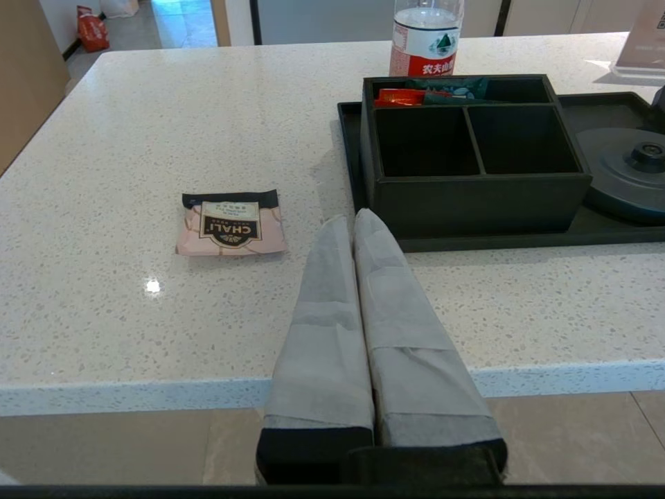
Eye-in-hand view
In the actual world, the spot at x=215, y=240 is how far from the spot at x=217, y=440?
[1] 41.8 cm
[2] 182.9 cm
[3] 87.4 cm
Answer: 3
How far from the camera would you say the spot at x=215, y=240 is?
[1] 73.4 cm
[2] 36.7 cm
Answer: 2
Which object has the greater depth, the spot at x=132, y=268 or the spot at x=360, y=109?
[1] the spot at x=360, y=109
[2] the spot at x=132, y=268
Answer: 1
Between the spot at x=217, y=440 and the spot at x=164, y=43, what's closest to the camera?
[1] the spot at x=164, y=43
[2] the spot at x=217, y=440
Answer: 2
How much distance separates the camera from the spot at x=597, y=294?
[1] 34.6 cm
[2] 66.5 cm
Answer: 1
